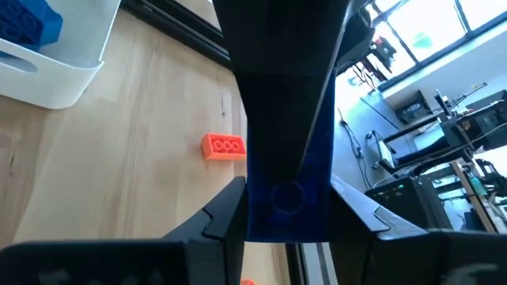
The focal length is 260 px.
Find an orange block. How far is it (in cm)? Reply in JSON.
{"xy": [223, 146], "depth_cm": 37.4}
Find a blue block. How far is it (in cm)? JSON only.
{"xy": [30, 15], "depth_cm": 23.1}
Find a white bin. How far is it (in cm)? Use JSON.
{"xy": [46, 77], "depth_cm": 22.0}
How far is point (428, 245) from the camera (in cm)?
4.4
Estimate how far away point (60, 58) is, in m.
0.284
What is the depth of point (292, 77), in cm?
6.3
